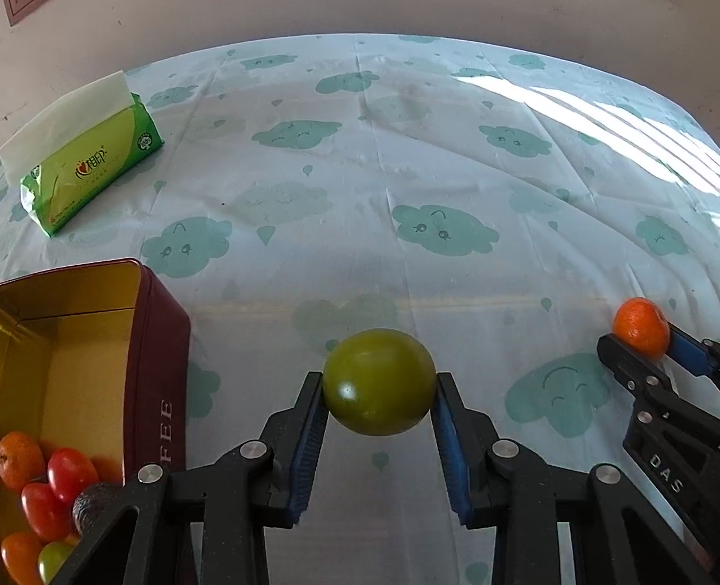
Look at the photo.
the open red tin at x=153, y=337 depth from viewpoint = 13.5cm
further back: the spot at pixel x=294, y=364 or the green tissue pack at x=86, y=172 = the green tissue pack at x=86, y=172
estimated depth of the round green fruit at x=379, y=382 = 9.7cm
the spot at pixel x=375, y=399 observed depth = 9.7cm
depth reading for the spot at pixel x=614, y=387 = 15.8cm
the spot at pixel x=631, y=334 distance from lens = 14.9cm
